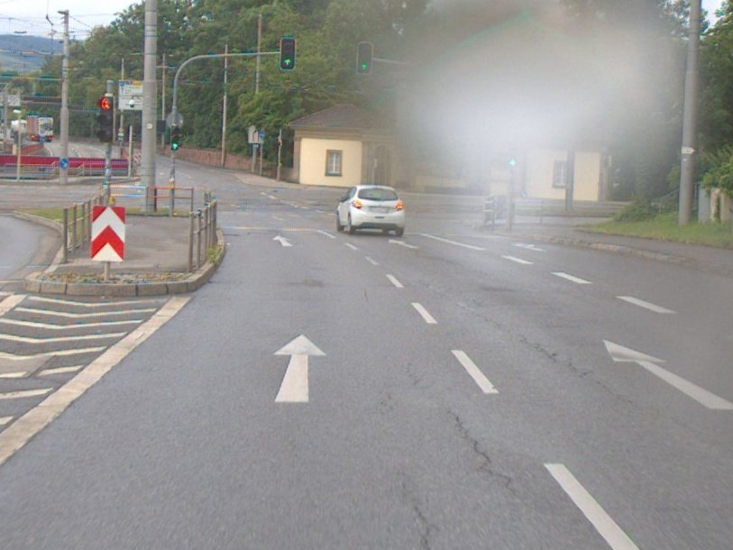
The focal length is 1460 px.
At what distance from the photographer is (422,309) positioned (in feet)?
63.4

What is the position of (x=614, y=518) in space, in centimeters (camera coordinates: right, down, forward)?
(120, 112, 712)

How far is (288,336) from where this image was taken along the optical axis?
15594 millimetres

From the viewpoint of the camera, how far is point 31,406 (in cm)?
1050

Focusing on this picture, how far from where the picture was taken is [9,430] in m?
9.39

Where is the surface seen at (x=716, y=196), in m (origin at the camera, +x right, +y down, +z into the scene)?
(10.93, -2.37, 45.50)

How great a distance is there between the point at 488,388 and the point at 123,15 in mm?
42897

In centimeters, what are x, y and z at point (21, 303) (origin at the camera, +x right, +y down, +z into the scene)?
(-478, 37, 2016)

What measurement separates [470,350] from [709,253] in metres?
19.7

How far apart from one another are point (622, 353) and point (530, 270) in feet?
47.5

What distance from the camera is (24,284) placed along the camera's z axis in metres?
22.3

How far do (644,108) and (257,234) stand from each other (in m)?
20.3

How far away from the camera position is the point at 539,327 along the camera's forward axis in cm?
1715

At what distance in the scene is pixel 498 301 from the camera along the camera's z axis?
2096 cm

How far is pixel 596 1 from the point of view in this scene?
5486cm

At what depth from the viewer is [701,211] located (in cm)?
4764
